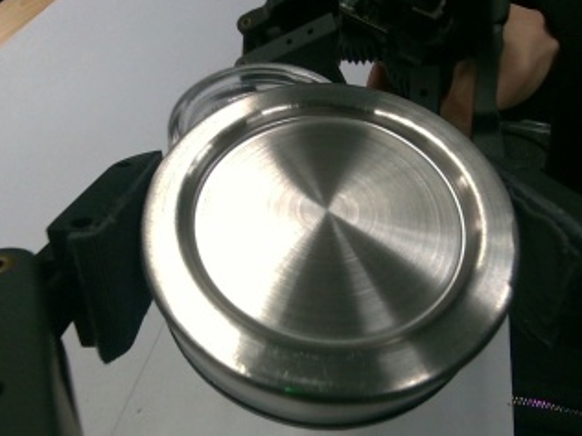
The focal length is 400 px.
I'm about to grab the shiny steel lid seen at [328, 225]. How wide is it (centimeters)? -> approx. 7.2cm
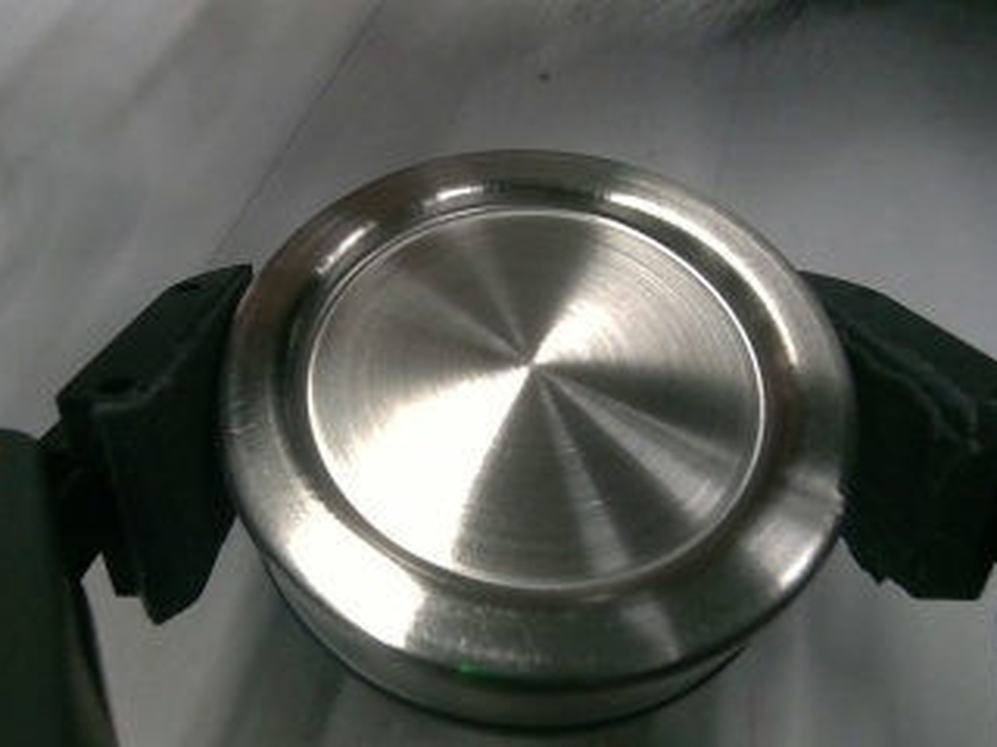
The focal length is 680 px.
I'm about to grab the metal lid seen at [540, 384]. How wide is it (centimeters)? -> approx. 7.1cm
